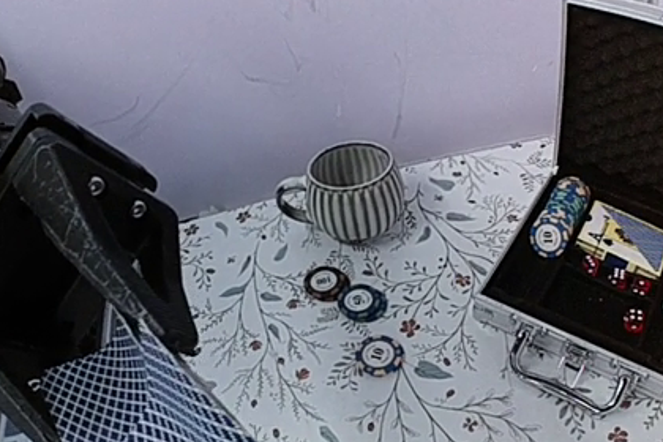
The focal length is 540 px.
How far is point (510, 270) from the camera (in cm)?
47.4
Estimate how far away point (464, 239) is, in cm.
54.1
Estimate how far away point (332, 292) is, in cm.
51.7
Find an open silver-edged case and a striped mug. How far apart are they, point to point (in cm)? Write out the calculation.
Open silver-edged case: pixel (630, 235), depth ≈ 46.8 cm
Striped mug: pixel (354, 191), depth ≈ 50.0 cm
Difference across the image ≈ 27.7 cm
Depth difference = 50.0 − 46.8 = 3.2 cm
Straight-line distance = √(difference across the image² + depth difference²) = √(27.7² + 3.2²) = 27.9 cm
